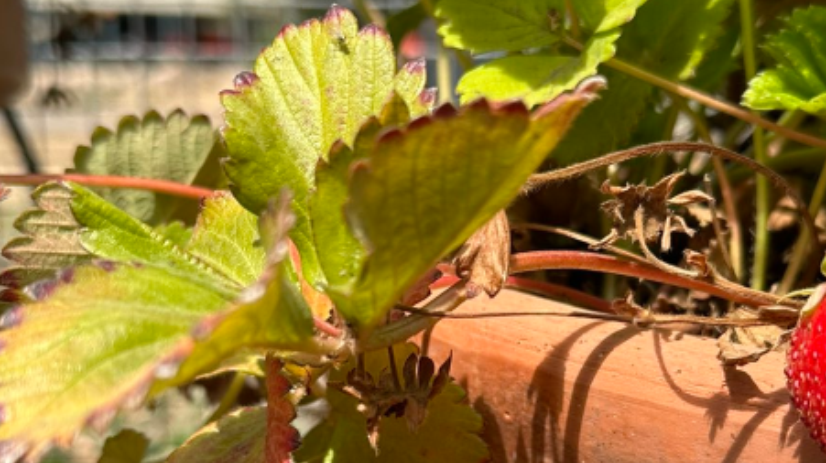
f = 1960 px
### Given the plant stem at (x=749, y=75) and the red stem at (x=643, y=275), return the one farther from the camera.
The plant stem is further away.

